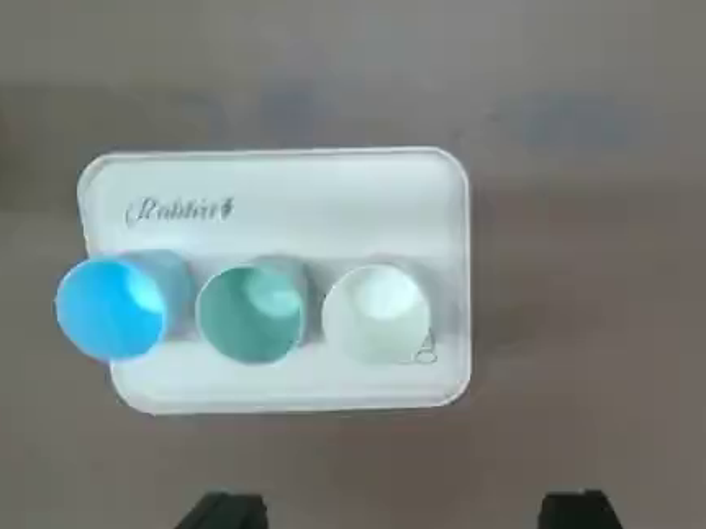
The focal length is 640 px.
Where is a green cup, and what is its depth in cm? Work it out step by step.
Position in the image: (253, 305)
Endpoints: (197, 310), (307, 310)
Apparent span = 307 - 197 = 110 px
Physical span ≈ 8.3 cm
Distance from the camera = focal length * physical span / apparent span = 640 * 8.3 / 110 = 48.3 cm
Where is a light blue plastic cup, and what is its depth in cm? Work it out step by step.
Position in the image: (125, 302)
Endpoints: (119, 255), (133, 356)
Apparent span = sqrt((133 - 119)^2 + (356 - 255)^2) = 102 px
Physical span ≈ 7.4 cm
Distance from the camera = focal length * physical span / apparent span = 640 * 7.4 / 102 = 46.4 cm
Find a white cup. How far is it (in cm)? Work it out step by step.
Position in the image: (375, 313)
Endpoints: (323, 312), (429, 312)
Apparent span = 429 - 323 = 106 px
Physical span ≈ 8.9 cm
Distance from the camera = focal length * physical span / apparent span = 640 * 8.9 / 106 = 53.7 cm
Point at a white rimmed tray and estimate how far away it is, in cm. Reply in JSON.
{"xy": [336, 210], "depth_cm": 51.3}
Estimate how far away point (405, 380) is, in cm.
55.8
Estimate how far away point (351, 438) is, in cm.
57.5
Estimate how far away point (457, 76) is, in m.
0.487
